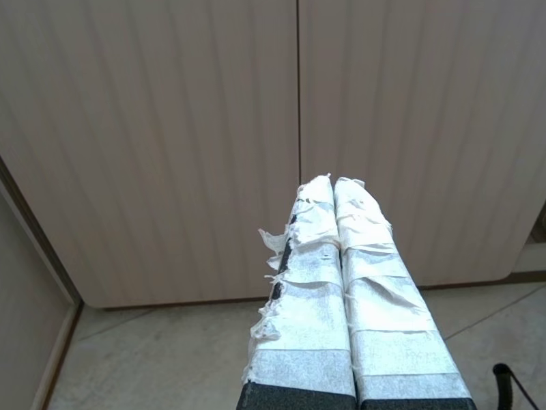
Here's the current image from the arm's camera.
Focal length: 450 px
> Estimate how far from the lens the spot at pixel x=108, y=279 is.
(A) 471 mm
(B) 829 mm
B
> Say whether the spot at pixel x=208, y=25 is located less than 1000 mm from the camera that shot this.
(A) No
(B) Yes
B
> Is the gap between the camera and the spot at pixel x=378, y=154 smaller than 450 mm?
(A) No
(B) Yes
A
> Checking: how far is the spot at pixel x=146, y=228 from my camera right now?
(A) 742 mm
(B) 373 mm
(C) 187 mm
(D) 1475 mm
A
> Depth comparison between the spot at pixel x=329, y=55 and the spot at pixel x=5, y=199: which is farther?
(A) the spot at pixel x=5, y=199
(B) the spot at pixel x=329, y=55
A
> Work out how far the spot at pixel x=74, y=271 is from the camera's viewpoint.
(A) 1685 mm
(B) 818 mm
B
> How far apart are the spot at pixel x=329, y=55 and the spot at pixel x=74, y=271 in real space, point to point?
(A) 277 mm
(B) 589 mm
B
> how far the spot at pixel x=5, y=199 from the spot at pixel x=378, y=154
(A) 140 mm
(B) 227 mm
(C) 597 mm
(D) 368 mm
C
